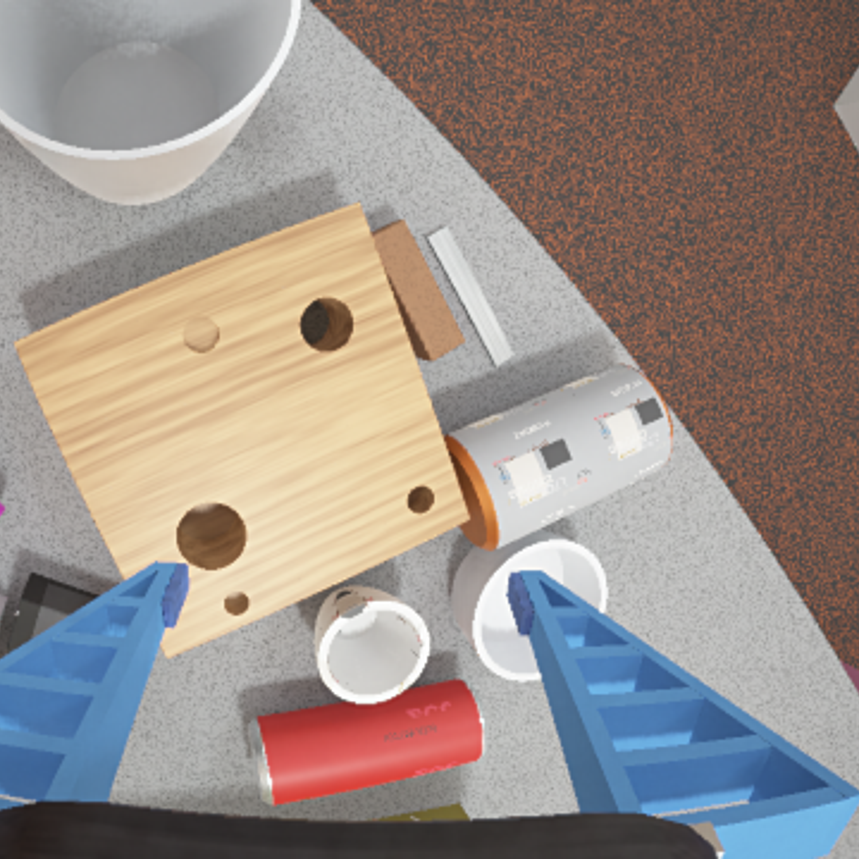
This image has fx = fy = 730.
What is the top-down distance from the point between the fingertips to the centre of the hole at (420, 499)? Approx. 3.8 in
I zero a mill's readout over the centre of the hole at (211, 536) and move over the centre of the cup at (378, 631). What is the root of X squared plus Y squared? Approx. 4.2 in
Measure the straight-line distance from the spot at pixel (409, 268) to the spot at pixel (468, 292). Approx. 1.9 in
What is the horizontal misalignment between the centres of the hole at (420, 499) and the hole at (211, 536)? Approx. 4.1 in
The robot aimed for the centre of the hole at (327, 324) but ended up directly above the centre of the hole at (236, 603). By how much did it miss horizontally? Approx. 5.5 in
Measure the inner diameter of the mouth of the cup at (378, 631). Approx. 2.0 in
